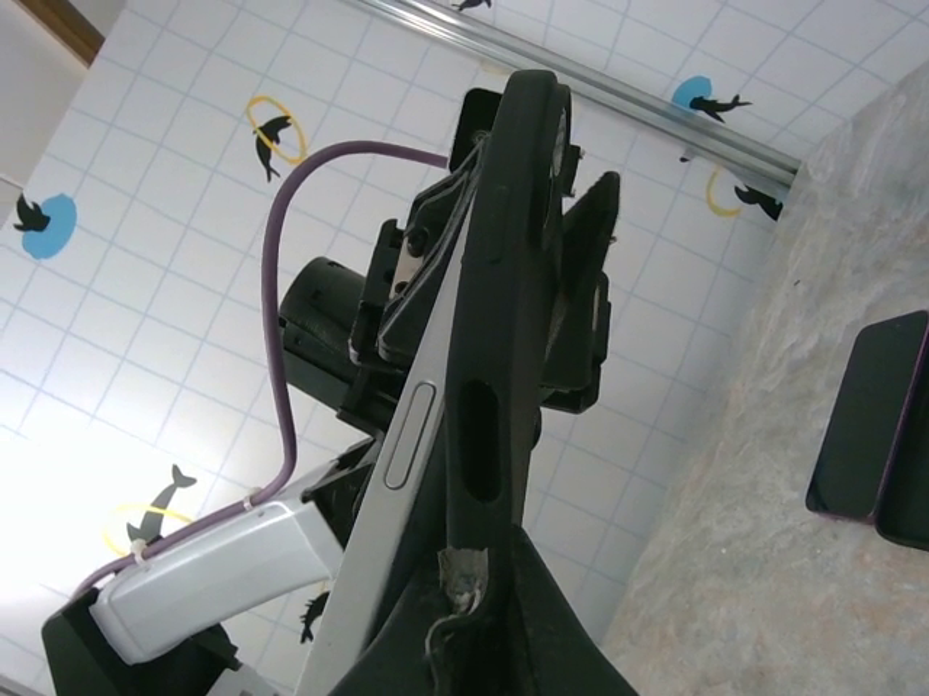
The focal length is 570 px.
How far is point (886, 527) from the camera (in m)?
0.328
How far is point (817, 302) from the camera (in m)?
0.529
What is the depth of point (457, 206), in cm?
17.9
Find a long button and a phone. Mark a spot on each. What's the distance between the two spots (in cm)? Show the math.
Long button: pixel (408, 438), depth ≈ 10.4 cm
Phone: pixel (876, 392), depth ≈ 38.3 cm
Difference across the image ≈ 28.8 cm
Depth difference = 38.3 - 10.4 = 27.9 cm
Distance = √(difference across the image² + depth difference²) = √(28.8² + 27.9²) = 40.1 cm
